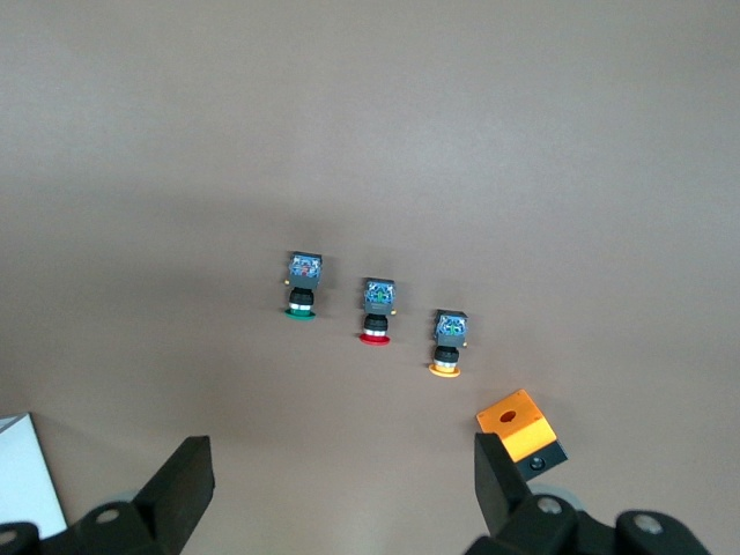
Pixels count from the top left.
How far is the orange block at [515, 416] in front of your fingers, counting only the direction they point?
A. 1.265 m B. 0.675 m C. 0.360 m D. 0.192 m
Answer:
C
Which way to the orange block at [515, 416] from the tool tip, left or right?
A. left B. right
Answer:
B
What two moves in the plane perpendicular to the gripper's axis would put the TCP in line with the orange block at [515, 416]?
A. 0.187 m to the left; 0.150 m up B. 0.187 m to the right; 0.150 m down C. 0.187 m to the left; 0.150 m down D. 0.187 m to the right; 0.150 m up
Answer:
B
